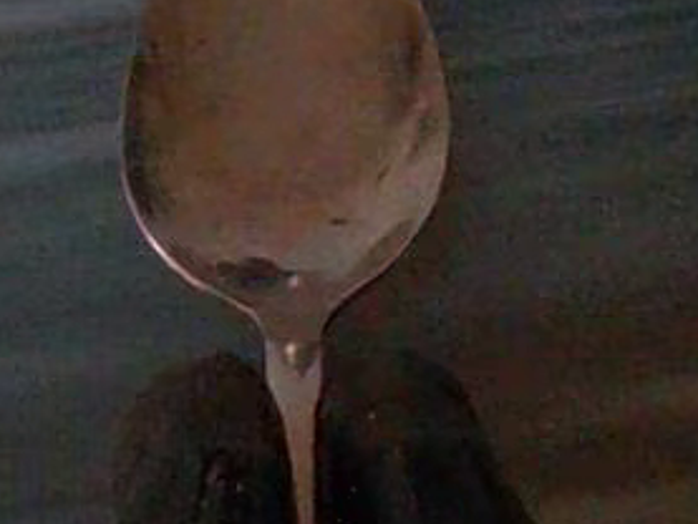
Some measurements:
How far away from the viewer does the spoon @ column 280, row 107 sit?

4.9in

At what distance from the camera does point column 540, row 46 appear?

7.8in

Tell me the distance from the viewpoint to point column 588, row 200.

6.3in

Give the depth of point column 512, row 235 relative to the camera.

6.0in

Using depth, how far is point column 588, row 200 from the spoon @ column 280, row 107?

2.3in

